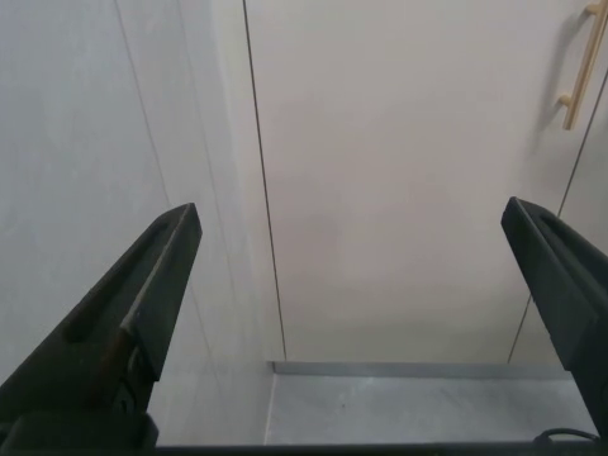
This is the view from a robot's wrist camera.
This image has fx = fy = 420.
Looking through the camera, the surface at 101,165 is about 237mm away.
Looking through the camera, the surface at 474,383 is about 826mm away.
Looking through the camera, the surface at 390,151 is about 516mm away.
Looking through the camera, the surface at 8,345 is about 178mm away.
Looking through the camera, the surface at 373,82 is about 470mm away.
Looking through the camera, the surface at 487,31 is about 431mm away.
